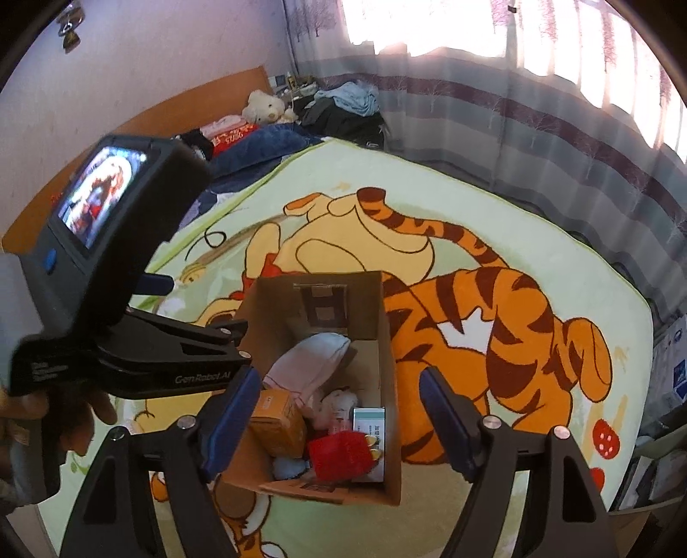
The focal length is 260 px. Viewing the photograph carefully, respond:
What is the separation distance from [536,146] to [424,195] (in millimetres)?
584

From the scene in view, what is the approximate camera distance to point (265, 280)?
29.4cm

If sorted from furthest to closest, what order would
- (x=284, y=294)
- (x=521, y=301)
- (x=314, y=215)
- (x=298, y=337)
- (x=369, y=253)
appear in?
(x=314, y=215) > (x=369, y=253) > (x=521, y=301) > (x=298, y=337) > (x=284, y=294)

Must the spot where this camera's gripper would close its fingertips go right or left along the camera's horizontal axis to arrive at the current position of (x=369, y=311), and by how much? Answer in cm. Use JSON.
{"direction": "right", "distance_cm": 3.9}

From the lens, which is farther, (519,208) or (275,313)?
(519,208)

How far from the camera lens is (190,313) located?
475 millimetres

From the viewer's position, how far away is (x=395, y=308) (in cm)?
44.1

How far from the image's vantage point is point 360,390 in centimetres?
35.8

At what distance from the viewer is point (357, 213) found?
2.037 ft

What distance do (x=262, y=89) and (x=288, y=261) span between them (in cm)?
140.0

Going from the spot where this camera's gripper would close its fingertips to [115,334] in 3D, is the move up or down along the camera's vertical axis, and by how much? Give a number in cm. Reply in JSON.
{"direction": "up", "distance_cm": 2.0}

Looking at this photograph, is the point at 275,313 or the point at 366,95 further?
the point at 366,95

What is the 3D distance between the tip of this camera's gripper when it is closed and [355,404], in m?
0.21

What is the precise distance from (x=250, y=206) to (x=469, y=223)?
1.945 feet

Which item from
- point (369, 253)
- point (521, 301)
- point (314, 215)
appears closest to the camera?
point (521, 301)

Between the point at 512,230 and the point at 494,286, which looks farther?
the point at 512,230

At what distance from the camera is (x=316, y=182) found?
0.75 meters

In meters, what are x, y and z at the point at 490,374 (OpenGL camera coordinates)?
(0.235, -0.122, -0.348)

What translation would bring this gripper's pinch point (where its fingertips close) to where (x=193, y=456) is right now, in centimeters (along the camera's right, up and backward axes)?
(-4.8, -1.5, 6.5)

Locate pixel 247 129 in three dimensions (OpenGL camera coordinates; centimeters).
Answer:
(-42.8, 78.8, -101.7)

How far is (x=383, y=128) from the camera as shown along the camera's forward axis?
45.52 inches

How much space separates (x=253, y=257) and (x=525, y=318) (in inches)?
22.23

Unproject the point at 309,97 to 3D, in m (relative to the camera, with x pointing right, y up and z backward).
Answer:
(-0.168, 1.146, -1.203)

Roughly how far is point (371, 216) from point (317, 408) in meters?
0.46

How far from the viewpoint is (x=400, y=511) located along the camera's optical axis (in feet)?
0.83

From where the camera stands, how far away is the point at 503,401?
32.0cm

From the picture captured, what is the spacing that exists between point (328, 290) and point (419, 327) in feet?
0.62
